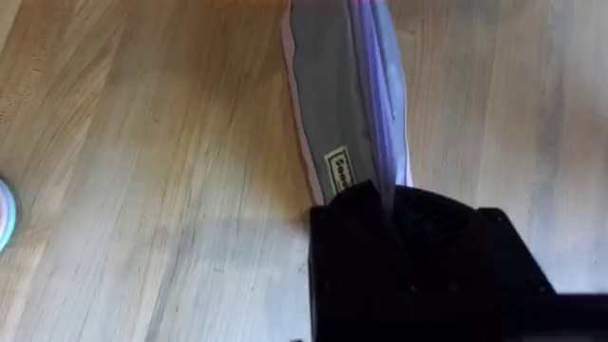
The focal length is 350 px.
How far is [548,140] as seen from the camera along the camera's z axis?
29.6 centimetres

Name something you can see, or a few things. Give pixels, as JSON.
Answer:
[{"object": "bag", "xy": [344, 114]}]

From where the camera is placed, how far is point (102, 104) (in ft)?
0.933

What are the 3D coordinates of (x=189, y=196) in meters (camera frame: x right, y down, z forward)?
(-0.088, 0.017, 0.274)

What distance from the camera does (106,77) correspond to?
0.289 meters

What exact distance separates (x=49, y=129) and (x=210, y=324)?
20.1cm

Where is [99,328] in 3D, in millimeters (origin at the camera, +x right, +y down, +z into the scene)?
(-148, 112, 253)

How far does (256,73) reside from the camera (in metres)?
0.295

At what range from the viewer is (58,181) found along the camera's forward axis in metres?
0.271

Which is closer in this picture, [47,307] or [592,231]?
[47,307]

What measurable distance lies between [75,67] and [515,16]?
15.35 inches

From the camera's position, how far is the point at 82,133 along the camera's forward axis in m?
0.279

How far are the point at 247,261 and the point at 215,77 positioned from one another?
0.155m

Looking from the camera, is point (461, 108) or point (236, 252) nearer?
point (236, 252)

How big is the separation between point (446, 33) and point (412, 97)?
0.070 meters

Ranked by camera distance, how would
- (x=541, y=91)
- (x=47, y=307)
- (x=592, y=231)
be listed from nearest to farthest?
(x=47, y=307), (x=592, y=231), (x=541, y=91)

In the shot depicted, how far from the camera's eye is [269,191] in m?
0.277

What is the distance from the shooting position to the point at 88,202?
0.883 ft
